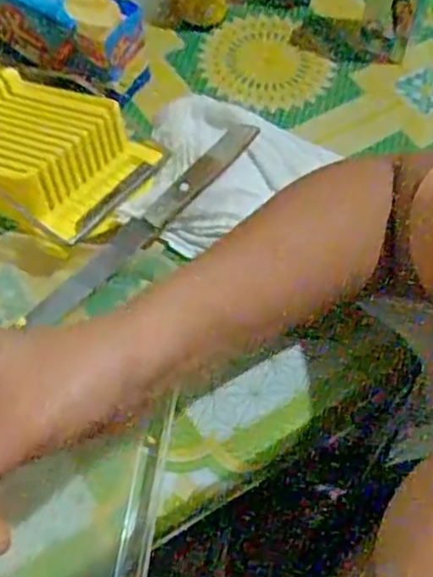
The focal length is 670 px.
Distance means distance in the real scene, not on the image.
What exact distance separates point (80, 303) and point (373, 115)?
0.29 meters

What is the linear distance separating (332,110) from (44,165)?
239 mm

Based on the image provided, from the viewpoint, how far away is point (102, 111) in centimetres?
49.5

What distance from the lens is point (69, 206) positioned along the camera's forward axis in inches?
18.83

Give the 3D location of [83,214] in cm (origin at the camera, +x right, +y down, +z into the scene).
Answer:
(-9.1, -5.0, 48.5)

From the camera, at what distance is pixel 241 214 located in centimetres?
47.8

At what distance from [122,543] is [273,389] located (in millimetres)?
131

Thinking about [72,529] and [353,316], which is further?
[353,316]

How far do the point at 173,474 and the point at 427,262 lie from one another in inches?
7.84

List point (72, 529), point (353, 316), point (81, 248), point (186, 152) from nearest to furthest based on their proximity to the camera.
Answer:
point (72, 529) → point (353, 316) → point (81, 248) → point (186, 152)

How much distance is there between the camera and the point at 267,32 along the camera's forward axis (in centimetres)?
60.5

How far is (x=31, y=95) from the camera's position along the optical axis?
525 mm

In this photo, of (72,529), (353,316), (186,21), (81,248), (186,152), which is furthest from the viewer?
(186,21)

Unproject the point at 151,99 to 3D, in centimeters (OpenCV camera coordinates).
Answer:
(-5.1, -15.1, 57.0)

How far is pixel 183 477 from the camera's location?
1.307 feet

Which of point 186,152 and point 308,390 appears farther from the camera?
point 186,152

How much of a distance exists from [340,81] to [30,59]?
0.25 metres

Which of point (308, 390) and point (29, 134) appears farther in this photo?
point (29, 134)

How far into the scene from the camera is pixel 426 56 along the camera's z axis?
585mm

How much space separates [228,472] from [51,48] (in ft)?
1.15

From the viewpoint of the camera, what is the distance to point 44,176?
0.46 meters

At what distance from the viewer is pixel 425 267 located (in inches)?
15.75

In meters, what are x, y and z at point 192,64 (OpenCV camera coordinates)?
(-0.018, -0.183, 0.583)
